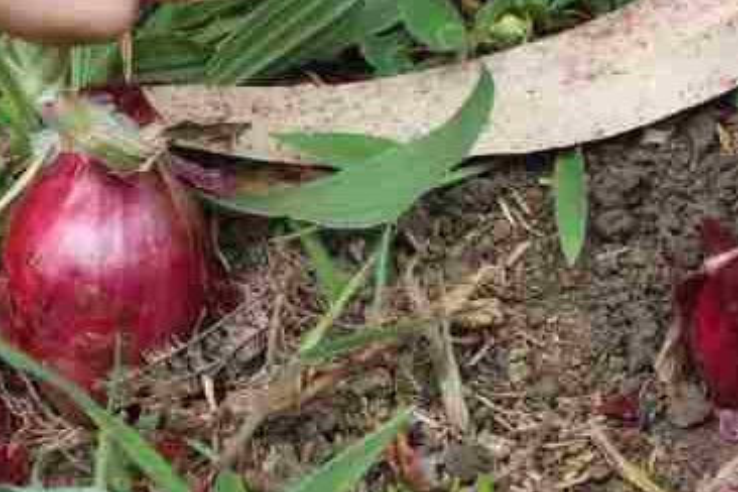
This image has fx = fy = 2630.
the red onion at <101, 267> breadth (inches):
2.5
